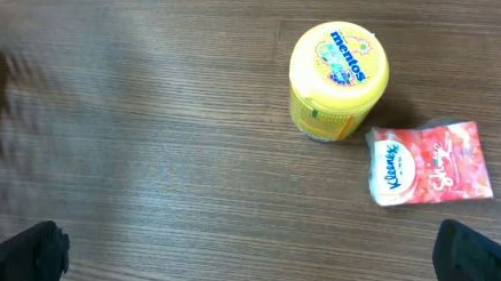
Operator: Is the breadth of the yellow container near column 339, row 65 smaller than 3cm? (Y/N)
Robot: N
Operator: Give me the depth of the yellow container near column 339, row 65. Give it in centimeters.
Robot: Its depth is about 20.6cm.
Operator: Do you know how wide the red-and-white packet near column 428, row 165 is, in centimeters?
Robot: The red-and-white packet near column 428, row 165: about 4.9cm.
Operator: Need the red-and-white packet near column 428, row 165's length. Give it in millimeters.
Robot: It measures roughly 72mm.
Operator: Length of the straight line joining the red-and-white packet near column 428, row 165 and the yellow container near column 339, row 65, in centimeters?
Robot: I get 10.0cm.
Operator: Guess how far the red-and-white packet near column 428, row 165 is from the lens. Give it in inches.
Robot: Close to 9.6in.
